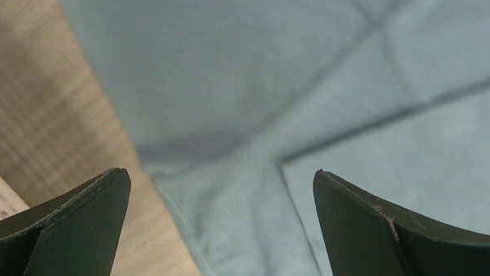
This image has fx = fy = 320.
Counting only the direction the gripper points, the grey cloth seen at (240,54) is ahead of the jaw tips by 0.08m.
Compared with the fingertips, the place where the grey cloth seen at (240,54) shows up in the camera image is higher.
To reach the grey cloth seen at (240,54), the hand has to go right.
